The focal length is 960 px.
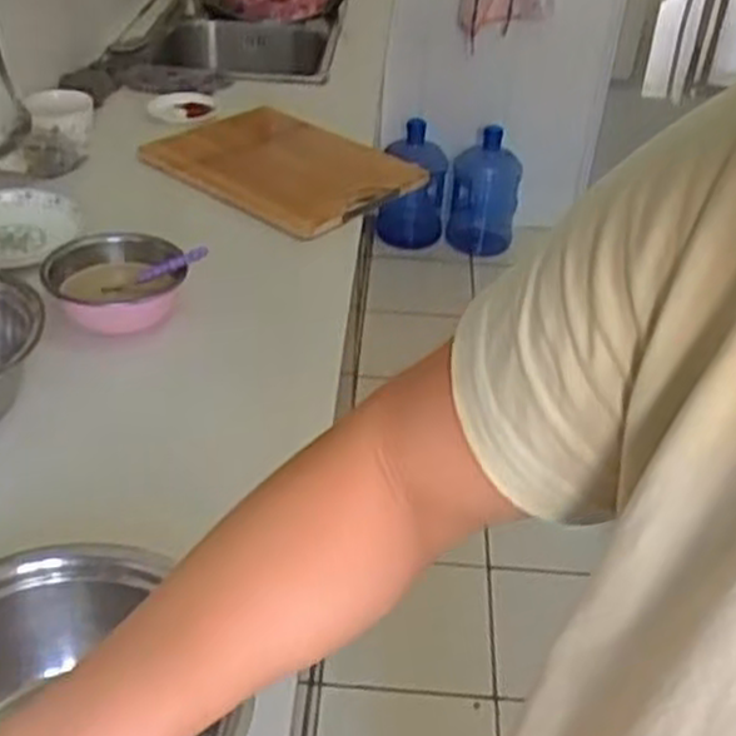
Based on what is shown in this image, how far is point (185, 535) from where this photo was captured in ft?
3.56

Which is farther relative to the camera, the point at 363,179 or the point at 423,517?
the point at 363,179

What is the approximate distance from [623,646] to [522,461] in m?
0.08

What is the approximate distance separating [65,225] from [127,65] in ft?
1.80

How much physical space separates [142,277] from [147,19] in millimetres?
1234

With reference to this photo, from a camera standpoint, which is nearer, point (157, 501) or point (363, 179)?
point (157, 501)

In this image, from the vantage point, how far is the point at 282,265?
1253mm

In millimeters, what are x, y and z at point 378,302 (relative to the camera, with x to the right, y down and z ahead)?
(31, -190, 2770)

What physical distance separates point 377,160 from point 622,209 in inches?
48.54

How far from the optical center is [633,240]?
0.29 m

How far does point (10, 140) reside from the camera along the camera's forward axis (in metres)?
1.09

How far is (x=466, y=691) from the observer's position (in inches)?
63.29

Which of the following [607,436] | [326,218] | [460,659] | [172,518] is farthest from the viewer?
[460,659]

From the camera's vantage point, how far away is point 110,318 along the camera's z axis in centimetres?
109.5

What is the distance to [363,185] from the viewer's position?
1425mm

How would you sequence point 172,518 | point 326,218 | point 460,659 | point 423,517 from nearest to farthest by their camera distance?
point 423,517 → point 172,518 → point 326,218 → point 460,659

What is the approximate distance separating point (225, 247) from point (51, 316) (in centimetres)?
26.9

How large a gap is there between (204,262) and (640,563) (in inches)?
36.13

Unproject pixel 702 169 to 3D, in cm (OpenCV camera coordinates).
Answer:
(9.4, -5.6, 27.0)

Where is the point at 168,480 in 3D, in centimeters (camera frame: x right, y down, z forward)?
(-23.2, 13.0, 111.0)

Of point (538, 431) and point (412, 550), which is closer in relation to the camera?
point (538, 431)

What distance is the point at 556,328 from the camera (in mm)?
326

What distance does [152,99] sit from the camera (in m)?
1.70
